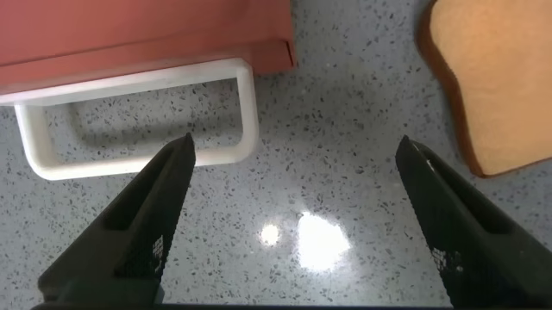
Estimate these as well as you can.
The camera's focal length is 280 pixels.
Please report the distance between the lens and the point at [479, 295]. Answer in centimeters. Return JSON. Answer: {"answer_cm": 7.3}
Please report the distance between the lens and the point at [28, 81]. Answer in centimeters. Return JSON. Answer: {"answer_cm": 13.6}
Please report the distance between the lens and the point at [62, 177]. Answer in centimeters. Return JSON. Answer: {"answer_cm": 17.5}
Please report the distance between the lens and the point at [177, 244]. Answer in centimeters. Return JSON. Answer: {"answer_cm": 21.9}
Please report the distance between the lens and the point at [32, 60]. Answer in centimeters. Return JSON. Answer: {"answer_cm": 13.1}
